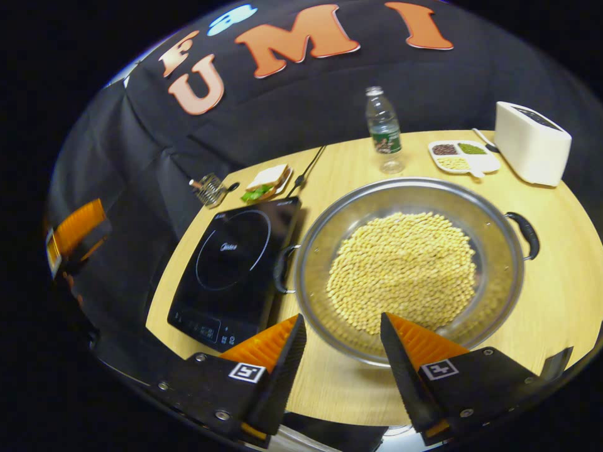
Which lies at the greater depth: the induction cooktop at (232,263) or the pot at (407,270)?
The induction cooktop

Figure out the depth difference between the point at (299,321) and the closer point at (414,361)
6.4 cm

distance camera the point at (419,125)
52.3 cm

